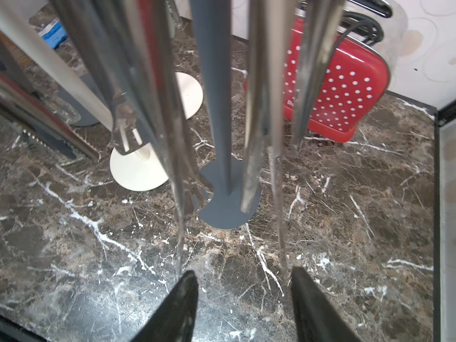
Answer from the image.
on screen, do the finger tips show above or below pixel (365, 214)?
The finger tips appear below pixel (365, 214) in the picture.
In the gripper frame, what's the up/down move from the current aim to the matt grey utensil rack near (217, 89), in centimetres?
I'd say 7.7 cm up.
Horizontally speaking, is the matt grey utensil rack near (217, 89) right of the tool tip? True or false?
False.
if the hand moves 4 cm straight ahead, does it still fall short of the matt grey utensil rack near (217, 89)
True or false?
True.
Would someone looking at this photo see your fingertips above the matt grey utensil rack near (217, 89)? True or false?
False.
